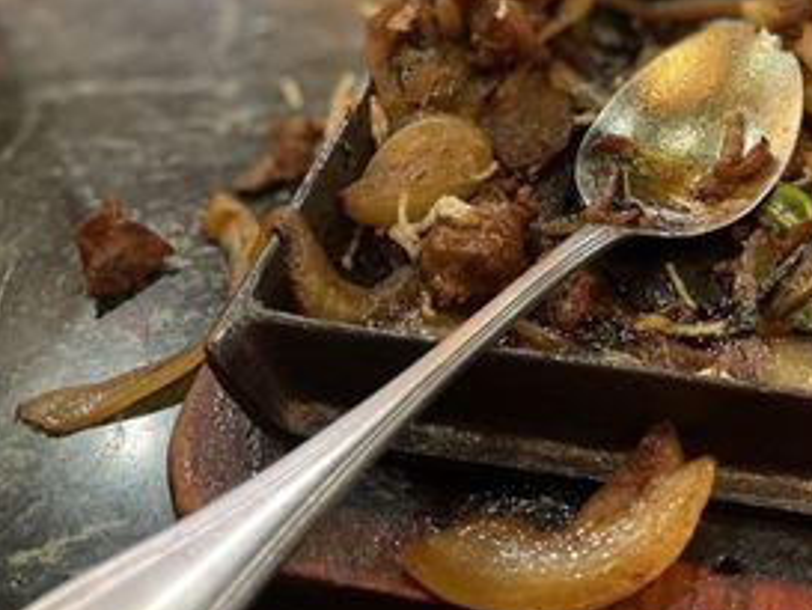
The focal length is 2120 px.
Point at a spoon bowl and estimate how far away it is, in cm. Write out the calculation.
Location: (694, 132)
Edges: (587, 203), (789, 55)
Size in pixels = √((789 − 587)² + (203 − 55)²) = 250 px
Physical size ≈ 5.3 cm
Distance = focal length × physical size ÷ size in pixels = 2120 × 5.3 ÷ 250 = 44.9 cm
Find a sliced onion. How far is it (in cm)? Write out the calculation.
Location: (575, 549)
Edges: (426, 587), (706, 501)
Size in pixels = √((706 − 426)² + (587 − 501)²) = 293 px
Physical size ≈ 5.2 cm
Distance = focal length × physical size ÷ size in pixels = 2120 × 5.2 ÷ 293 = 37.6 cm
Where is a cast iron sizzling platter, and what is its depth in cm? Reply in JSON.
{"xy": [718, 409], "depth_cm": 37.4}
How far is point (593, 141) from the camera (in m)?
0.448
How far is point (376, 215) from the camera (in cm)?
42.4
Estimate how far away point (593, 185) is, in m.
0.440
